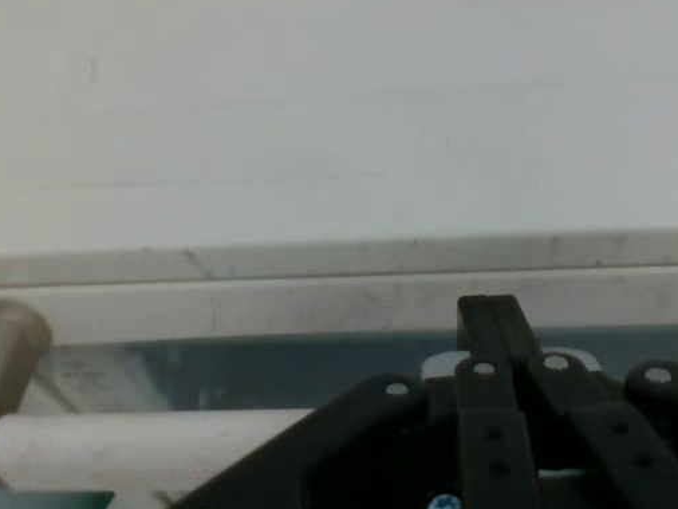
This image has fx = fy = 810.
Comparing how far the spot at (496, 344) and the spot at (343, 125) are from the camera, the farther is the spot at (343, 125).
The camera depth at the white handle seen at (142, 437) is 207 mm.
The distance from the camera to the spot at (101, 423) is 210 mm.
Relative to the camera, the spot at (489, 71) sits at a depth of 233 mm.
From the viewpoint of this photo, the spot at (441, 411) is 140 mm away.
From the lens, the spot at (667, 148) is about 206 mm away.
The camera is separated from the spot at (611, 66) by 226 mm.
